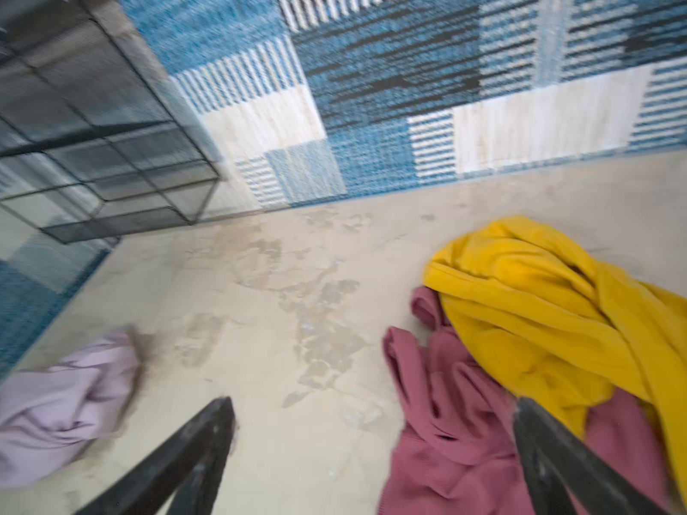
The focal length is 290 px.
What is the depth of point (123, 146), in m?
0.550
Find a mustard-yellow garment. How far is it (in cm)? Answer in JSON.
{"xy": [570, 331], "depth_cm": 21.4}
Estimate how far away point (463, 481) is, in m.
0.221
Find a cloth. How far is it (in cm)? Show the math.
Location: (52, 408)
Endpoints: (36, 371), (73, 457)
Size in the image = sqrt((73 - 36)^2 + (457 - 371)^2) = 94 px
Actual size: about 11.4 cm
Depth = focal length * actual size / size in the image = 290 * 11.4 / 94 = 35.2 cm
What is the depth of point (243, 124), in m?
0.504
